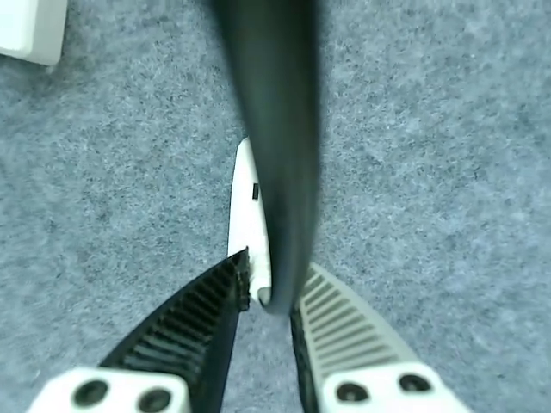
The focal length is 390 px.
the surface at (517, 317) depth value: 16cm.
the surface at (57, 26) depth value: 13cm.
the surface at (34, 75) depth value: 14cm.
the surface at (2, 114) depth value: 14cm.
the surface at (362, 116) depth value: 14cm.
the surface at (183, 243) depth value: 16cm.
